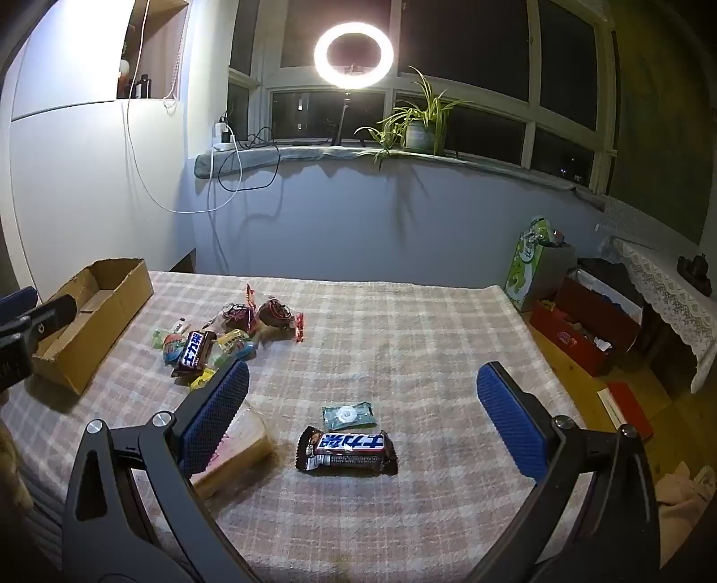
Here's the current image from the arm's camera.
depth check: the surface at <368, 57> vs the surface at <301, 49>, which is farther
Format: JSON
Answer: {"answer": "surface at <301, 49>"}
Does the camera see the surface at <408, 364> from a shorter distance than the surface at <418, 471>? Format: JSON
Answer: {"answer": false}
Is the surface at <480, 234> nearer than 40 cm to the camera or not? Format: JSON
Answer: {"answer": false}
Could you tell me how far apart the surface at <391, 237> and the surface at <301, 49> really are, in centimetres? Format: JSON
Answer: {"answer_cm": 123.7}
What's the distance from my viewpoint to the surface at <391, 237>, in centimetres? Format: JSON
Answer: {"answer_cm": 84.4}
